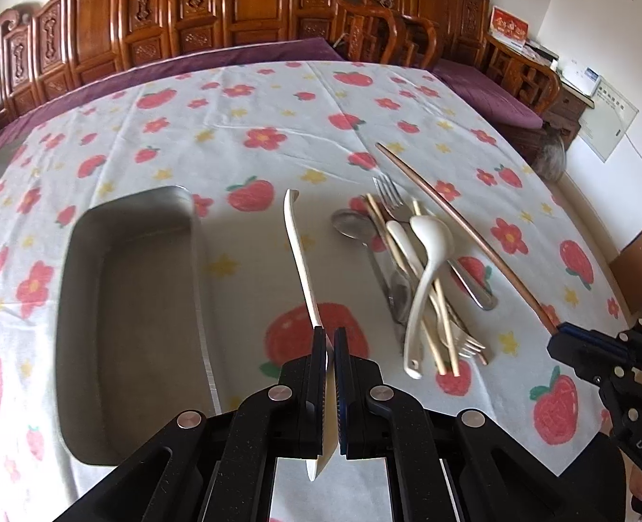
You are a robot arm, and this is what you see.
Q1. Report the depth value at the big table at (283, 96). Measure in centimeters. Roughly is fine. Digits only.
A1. 43

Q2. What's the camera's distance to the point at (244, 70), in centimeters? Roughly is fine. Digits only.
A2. 49

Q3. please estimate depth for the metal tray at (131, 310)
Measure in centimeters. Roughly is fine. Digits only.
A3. 21

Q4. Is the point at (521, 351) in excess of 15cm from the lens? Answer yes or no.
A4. yes

